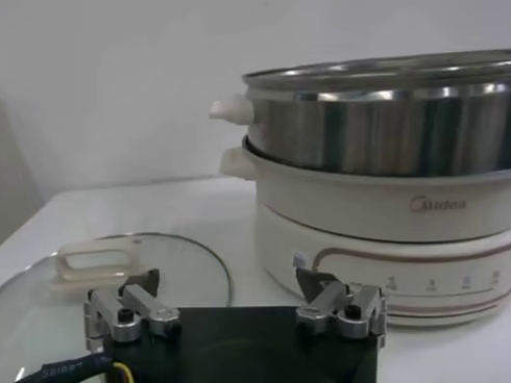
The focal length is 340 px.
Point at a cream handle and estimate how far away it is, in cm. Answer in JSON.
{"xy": [122, 244], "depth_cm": 36.5}
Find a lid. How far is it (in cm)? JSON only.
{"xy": [23, 333], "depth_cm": 34.2}
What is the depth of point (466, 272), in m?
0.268
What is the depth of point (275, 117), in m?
0.305
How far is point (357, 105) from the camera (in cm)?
24.5
